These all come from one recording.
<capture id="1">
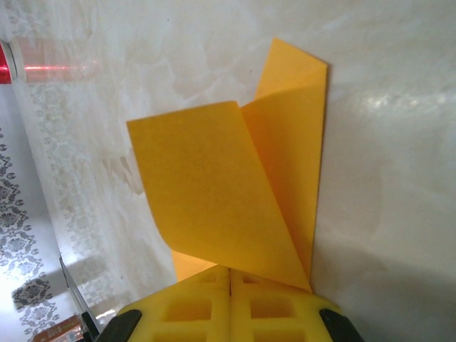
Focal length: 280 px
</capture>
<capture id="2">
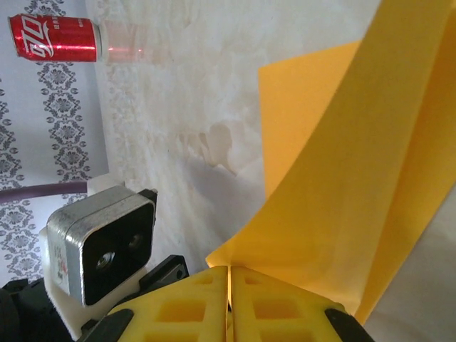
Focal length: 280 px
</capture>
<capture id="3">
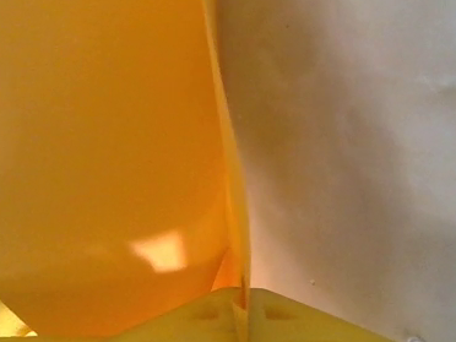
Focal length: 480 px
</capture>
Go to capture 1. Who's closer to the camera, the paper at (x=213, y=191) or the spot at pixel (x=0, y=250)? the paper at (x=213, y=191)
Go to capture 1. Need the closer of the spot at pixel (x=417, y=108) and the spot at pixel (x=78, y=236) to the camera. the spot at pixel (x=417, y=108)
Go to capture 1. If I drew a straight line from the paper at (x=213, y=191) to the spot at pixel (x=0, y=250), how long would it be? 27.9 inches
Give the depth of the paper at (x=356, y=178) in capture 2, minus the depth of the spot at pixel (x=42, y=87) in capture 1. -8.1 inches
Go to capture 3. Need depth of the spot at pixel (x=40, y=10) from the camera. 3.0 inches
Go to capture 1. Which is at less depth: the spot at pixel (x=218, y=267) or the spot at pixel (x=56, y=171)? the spot at pixel (x=218, y=267)
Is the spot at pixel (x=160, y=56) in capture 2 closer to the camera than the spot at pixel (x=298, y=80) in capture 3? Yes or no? no
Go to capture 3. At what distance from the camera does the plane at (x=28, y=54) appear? 3.1 inches
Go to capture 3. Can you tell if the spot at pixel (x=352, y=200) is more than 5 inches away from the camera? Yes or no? no
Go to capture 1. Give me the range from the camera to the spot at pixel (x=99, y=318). 15.4 inches
